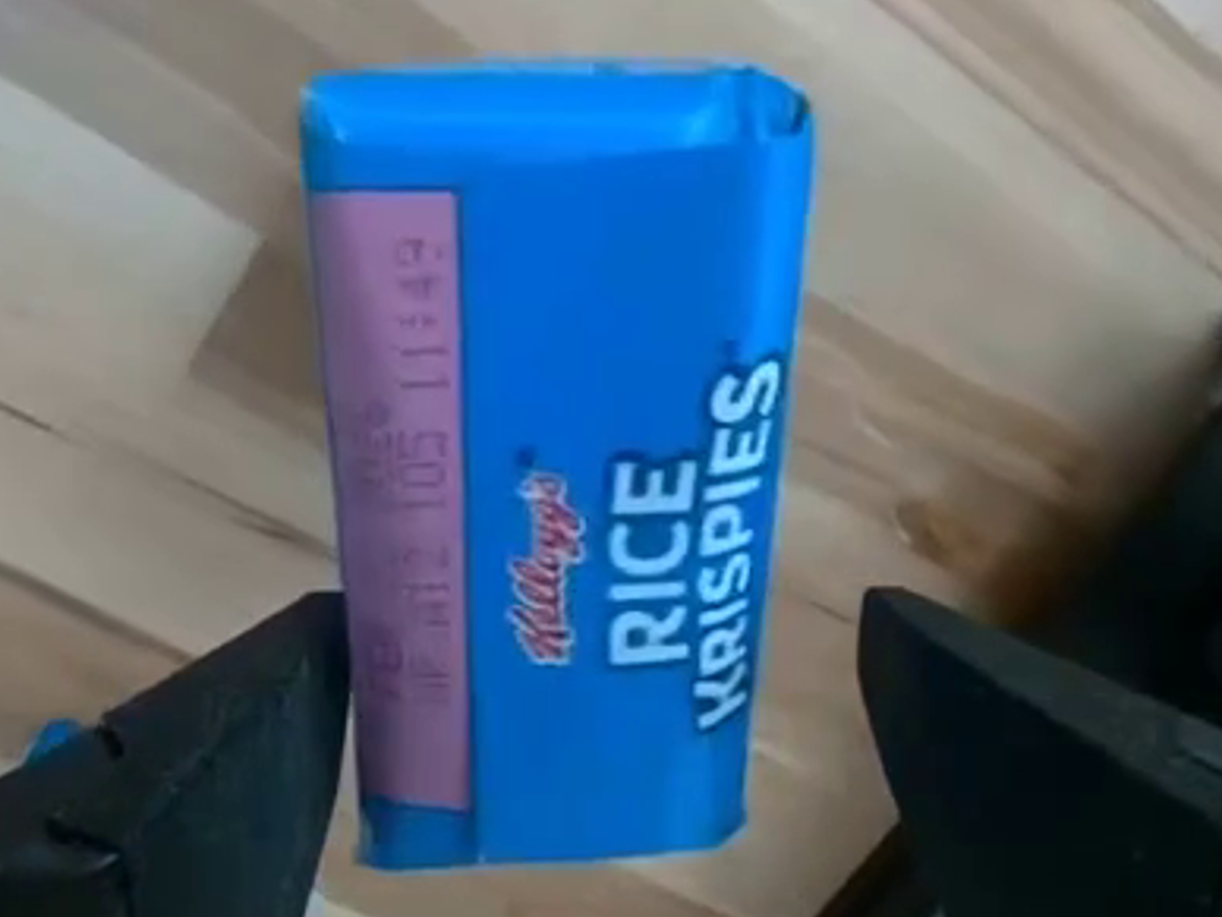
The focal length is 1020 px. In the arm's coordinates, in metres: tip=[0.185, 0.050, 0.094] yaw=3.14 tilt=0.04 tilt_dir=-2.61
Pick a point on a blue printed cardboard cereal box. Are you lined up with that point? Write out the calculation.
Blue printed cardboard cereal box: at (549, 455)
Spot straight below the gripper: (616, 630)
Offset right in the picture ≈ -0.008 m
Offset up in the picture ≈ 0.026 m
Picture right, in the arm's axes = (cos(yaw), sin(yaw)) = (cos(3.14), sin(3.14)) = (-1.000, 0.002)
Picture up, in the arm's axes = (-sin(yaw), cos(yaw)) = (-0.002, -1.000)
Move = offset right × picture right + offset up × picture up = -0.008 × (-1.000, 0.002) + 0.026 × (-0.002, -1.000) = (0.008, -0.026) m
New position = tip + move = (0.185, 0.050) + (0.008, -0.026) = (0.193, 0.024) m
Distance to move = √(0.008² + (-0.026)²) = 0.027 m
Lined up (within 0.02 m)? 0.027 ≥ 0.02, so no
